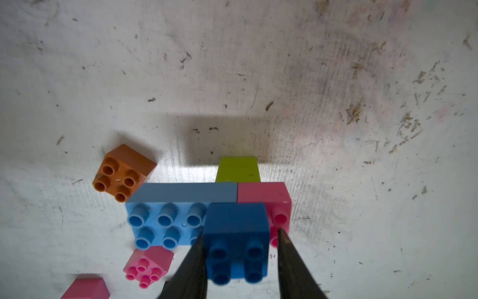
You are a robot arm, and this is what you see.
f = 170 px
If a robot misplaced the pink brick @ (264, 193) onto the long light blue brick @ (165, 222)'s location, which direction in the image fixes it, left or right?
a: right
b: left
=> a
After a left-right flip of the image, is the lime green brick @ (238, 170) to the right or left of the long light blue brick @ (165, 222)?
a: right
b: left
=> b
